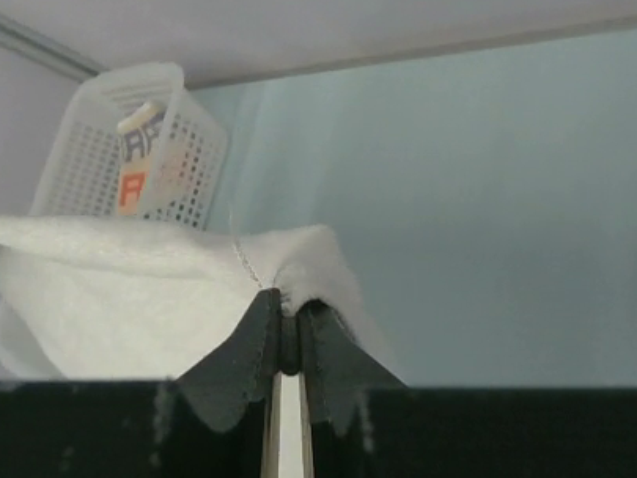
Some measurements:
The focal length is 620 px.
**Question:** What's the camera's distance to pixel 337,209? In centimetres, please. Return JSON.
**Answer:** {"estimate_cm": 55.0}

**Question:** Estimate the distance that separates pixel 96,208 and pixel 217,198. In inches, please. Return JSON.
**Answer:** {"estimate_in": 8.2}

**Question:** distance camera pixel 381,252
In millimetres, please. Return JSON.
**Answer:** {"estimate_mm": 506}

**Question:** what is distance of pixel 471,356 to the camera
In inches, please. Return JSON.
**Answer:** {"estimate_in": 17.1}

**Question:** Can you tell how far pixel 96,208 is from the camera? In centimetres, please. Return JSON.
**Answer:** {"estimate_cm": 77.9}

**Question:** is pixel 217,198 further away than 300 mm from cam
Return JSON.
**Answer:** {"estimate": true}

